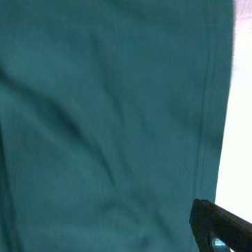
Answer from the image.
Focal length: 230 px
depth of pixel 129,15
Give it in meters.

0.188 meters

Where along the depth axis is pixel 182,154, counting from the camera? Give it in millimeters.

220 millimeters

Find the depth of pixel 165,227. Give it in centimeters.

24.4 centimeters

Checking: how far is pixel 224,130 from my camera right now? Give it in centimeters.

21.2 centimeters

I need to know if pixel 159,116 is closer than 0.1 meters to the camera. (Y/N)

N

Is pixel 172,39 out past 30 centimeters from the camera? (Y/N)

N

